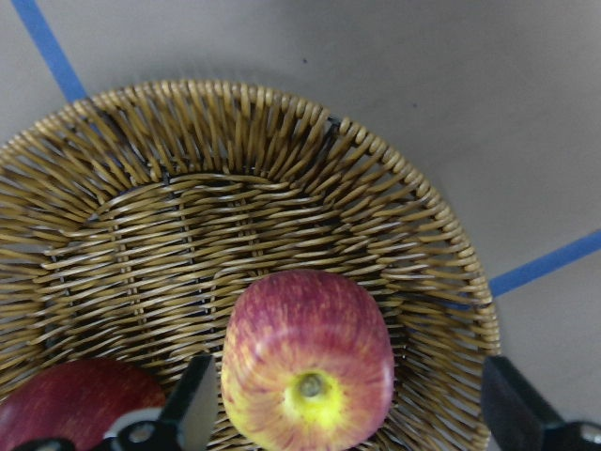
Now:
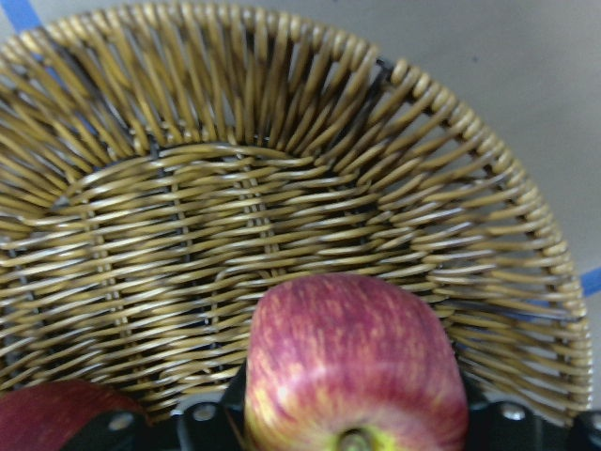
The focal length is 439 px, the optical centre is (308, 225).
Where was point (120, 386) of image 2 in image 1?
[138, 364]
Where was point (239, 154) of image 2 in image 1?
[232, 181]
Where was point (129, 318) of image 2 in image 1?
[145, 309]
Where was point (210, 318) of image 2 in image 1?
[209, 309]
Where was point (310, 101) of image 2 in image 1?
[283, 144]
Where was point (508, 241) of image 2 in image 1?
[434, 246]
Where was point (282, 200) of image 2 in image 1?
[265, 215]
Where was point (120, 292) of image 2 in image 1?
[138, 289]
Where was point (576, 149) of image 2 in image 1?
[495, 174]
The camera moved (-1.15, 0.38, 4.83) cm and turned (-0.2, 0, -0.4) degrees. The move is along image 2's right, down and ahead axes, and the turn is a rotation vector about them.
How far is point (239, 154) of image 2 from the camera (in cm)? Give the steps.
In image 1: (232, 181)
Lens distortion: small
Corrected for the turn = (232, 181) rotated by (0.2, 0, 0.4) degrees = (232, 179)
Disparity in y = 179 − 154 = 25 px
Pixels from centre = 179 − 225 = -46 px
Depth = (focal length × move down − pixels from centre × move ahead) ÷ disparity = (439 × 0.38 − (-46) × 4.83) ÷ 25 = (166.82 − (-222.18)) ÷ 25 = 389 ÷ 25 = 15.6 cm
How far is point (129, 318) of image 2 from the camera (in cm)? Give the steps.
In image 1: (145, 309)
Lens distortion: small
Corrected for the turn = (145, 309) rotated by (0.2, 0, 0.4) degrees = (145, 306)
Disparity in x = 145 − 129 = 16 px
Pixels from centre = 145 − 308 = -163 px
Depth = (focal length × move right − pixels from centre × move ahead) ÷ disparity = (439 × (-1.15) − (-163) × 4.83) ÷ 16 = (-504.85 − (-787.29)) ÷ 16 = 282.44 ÷ 16 = 17.7 cm
